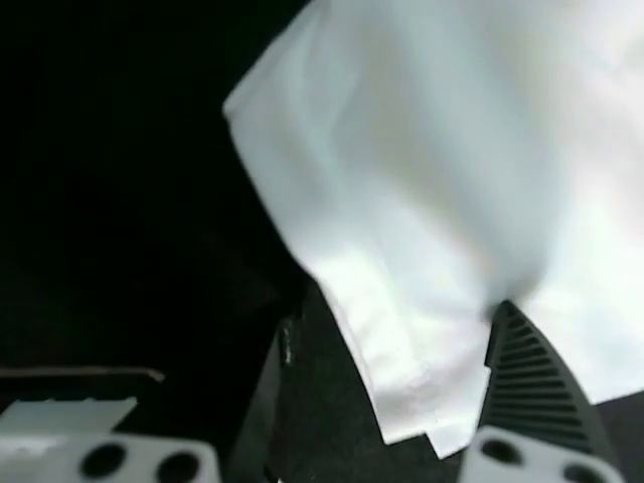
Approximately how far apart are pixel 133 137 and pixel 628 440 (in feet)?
0.565

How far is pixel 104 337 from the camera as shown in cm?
14.8

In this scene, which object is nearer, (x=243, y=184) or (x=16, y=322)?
(x=243, y=184)

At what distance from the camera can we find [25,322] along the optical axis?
0.148 meters

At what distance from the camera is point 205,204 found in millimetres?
121

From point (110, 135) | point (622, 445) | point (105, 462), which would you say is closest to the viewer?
point (105, 462)

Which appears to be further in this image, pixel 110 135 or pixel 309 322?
pixel 309 322

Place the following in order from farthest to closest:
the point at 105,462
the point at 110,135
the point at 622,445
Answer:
the point at 622,445 → the point at 110,135 → the point at 105,462

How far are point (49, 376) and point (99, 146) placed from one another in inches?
3.62

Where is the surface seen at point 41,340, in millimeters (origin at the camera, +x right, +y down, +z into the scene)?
(-91, 35, 151)

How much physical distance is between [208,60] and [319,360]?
9.4 cm

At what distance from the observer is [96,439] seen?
9.2cm

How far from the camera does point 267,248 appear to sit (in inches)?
4.97

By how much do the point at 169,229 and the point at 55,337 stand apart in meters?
0.062

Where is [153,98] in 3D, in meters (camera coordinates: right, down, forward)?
(-0.039, -0.033, 0.109)

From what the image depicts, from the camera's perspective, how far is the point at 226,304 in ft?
0.449

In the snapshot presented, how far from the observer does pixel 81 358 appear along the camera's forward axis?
15.4cm

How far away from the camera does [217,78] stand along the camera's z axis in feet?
0.346

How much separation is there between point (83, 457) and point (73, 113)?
0.256ft

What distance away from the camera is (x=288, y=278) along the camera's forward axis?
13.8 centimetres

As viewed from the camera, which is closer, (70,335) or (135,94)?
(135,94)

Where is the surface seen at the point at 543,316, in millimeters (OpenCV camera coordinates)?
(75, 27, 152)
